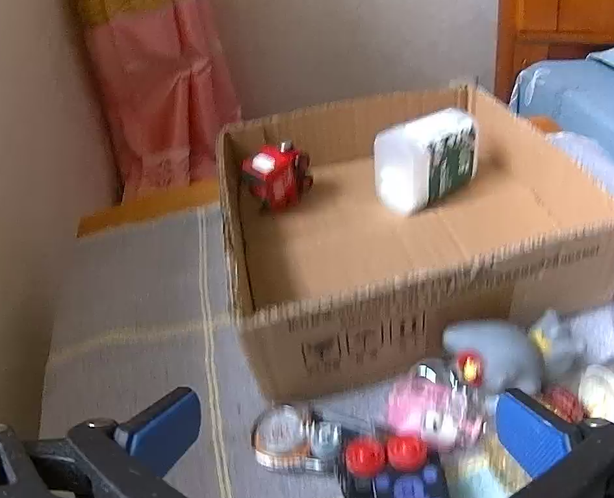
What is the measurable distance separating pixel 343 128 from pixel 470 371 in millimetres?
281

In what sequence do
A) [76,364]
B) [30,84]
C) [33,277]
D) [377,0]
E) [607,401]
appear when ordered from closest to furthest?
[607,401]
[76,364]
[33,277]
[30,84]
[377,0]

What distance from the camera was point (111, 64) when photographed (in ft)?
2.401

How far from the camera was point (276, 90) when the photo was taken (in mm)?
1147

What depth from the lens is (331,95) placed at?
3.898 feet

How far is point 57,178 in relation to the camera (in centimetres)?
57.5

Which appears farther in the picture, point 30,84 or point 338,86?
point 338,86

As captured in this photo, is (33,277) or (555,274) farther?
(33,277)

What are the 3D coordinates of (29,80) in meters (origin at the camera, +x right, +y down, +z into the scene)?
(-0.352, -0.215, 0.513)

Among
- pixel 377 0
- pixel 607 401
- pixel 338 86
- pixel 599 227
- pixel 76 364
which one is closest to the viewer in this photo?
pixel 607 401

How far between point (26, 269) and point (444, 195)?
0.411 meters

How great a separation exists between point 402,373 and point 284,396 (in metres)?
0.072

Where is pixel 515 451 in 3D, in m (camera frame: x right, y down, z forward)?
(0.055, 0.054, 0.113)

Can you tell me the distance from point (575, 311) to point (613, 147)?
2.121 ft

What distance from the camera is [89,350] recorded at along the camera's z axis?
12.82 inches

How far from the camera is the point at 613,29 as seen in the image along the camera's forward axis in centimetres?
96.5

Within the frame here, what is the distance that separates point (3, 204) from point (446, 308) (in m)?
0.420

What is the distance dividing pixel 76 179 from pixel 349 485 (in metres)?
0.601

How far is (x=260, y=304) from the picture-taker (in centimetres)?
32.0

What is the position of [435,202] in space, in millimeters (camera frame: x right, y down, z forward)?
(105, -39, 388)

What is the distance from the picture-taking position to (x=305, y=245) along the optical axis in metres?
0.364

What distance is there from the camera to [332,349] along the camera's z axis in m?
0.251
